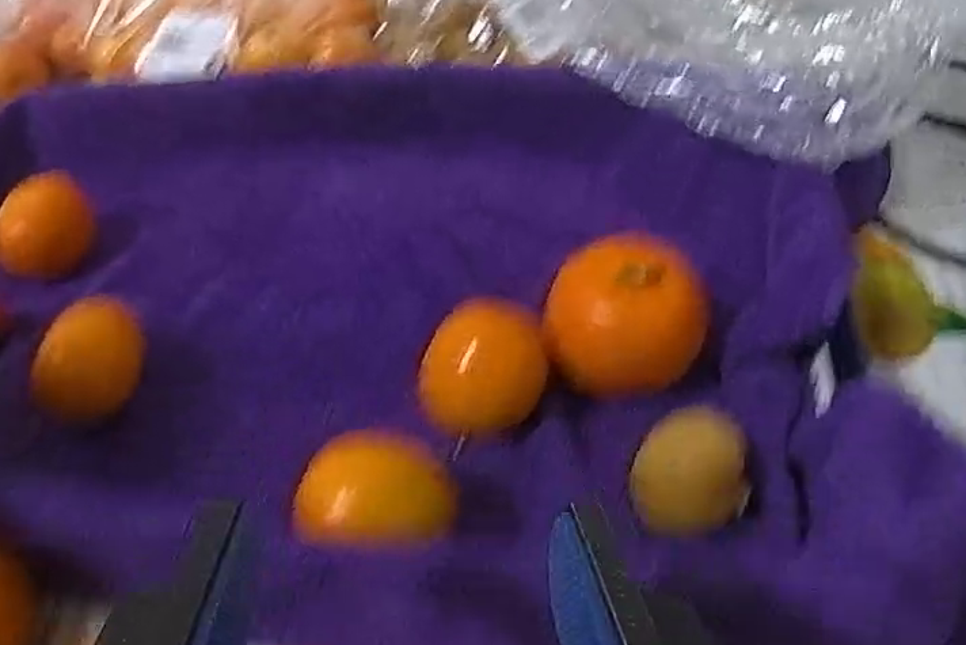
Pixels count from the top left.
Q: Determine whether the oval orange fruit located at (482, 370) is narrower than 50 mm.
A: Yes
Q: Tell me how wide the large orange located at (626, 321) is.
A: 43 mm wide.
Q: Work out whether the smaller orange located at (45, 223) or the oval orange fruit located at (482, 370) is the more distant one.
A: The smaller orange, I'd say.
